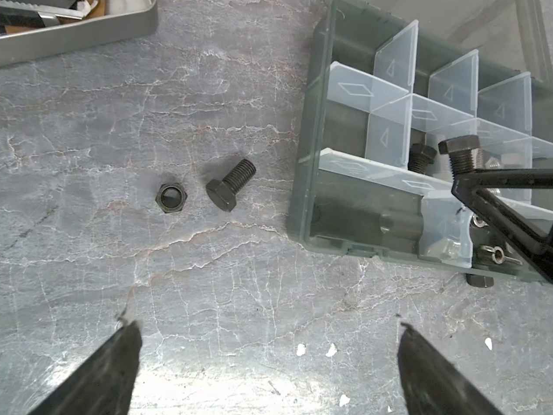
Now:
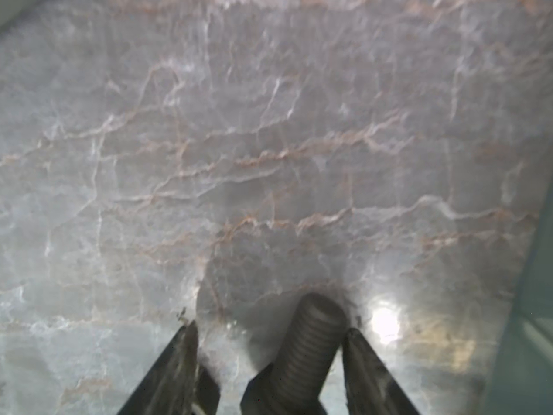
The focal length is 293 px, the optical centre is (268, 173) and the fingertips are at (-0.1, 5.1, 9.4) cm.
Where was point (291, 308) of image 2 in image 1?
[222, 164]
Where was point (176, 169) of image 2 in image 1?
[181, 103]
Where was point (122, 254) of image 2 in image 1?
[150, 136]
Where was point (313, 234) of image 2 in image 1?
[232, 134]
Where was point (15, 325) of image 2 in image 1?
[78, 169]
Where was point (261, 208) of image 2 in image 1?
[213, 122]
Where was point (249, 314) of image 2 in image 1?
[205, 166]
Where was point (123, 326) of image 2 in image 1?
[143, 171]
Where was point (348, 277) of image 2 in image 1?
[244, 152]
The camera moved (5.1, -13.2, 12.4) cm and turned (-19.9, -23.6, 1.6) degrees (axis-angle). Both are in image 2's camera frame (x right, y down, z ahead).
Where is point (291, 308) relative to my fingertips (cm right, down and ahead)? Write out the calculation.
Same point in image 1: (222, 164)
Lens distortion: small
Without the rotation = (222, 164) rotated by (19.9, 23.6, -1.6) degrees = (345, 53)
Parallax in y = 53 - 308 = -255 px
Pixels from centre = 53 - 173 = -120 px
Depth = (focal length * move down - pixels from centre * move ahead) / parallax = (293 * (-13.2) - (-120) * 12.4) / (-255) = (-3867.6 - (-1488)) / (-255) = -2379.6 / (-255) = 9.3 cm
Right of the camera ~ 0.7 cm
Down from the camera ~ 4.0 cm
From the fingertips = (right, down, depth) - fingertips = (0.7, 4.0, 9.3) - (-0.1, 5.1, 9.4) = (0.8, -1.1, -0.1) cm
Between the fingers? maybe
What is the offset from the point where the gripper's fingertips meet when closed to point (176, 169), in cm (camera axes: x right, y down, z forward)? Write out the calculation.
Same point in image 1: (181, 103)
Lens distortion: small
Without the rotation = (181, 103) rotated by (19.9, 23.6, -1.6) degrees = (298, -14)
Parallax in y = -14 - 169 = -183 px
Pixels from centre = -14 - 173 = -187 px
Depth = (focal length * move down - pixels from centre * move ahead) / parallax = (293 * (-13.2) - (-187) * 12.4) / (-183) = (-3867.6 - (-2318.8)) / (-183) = -1548.8 / (-183) = 8.5 cm
Right of the camera = (x - centre x) * depth / focal length = (176 - 268) * 8.5 / 293 = -2.7 cm
Down from the camera = (y - centre y) * depth / focal length = (169 - 173) * 8.5 / 293 = -0.1 cm
From the fingertips = (right, down, depth) - fingertips = (-2.7, -0.1, 8.5) - (-0.1, 5.1, 9.4) = (-2.6, -5.2, -0.9) cm
Between the fingers? no
